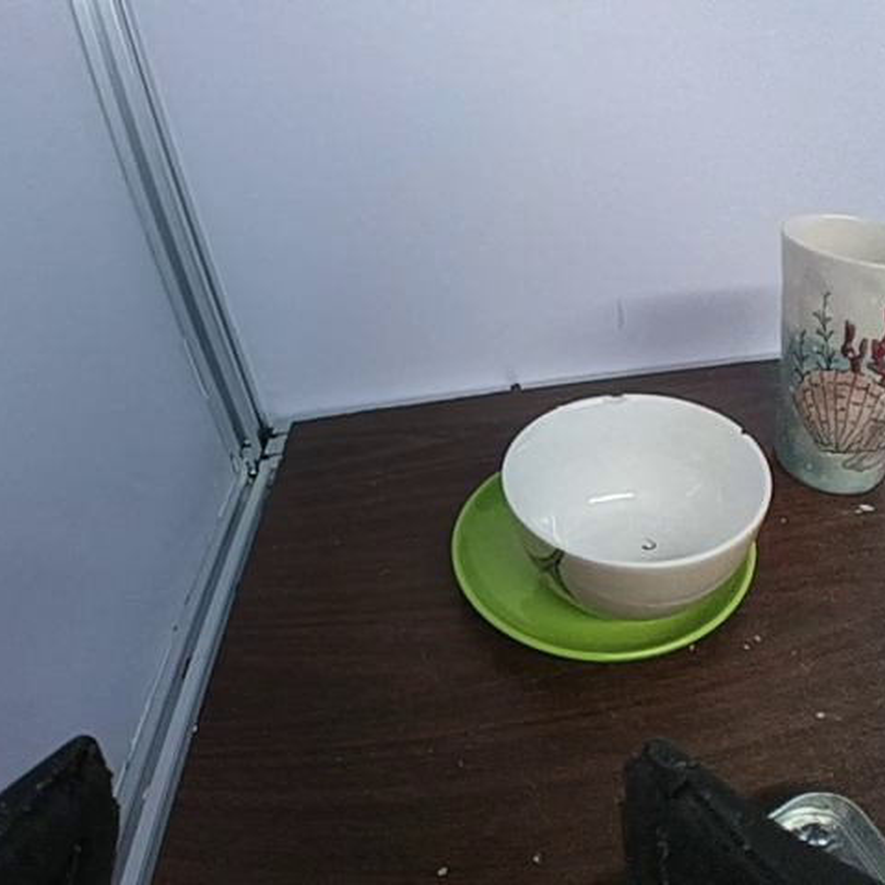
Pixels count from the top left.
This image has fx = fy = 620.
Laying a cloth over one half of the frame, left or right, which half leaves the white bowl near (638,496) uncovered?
left
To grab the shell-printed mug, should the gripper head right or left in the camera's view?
right
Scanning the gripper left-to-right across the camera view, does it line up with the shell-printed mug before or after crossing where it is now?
after
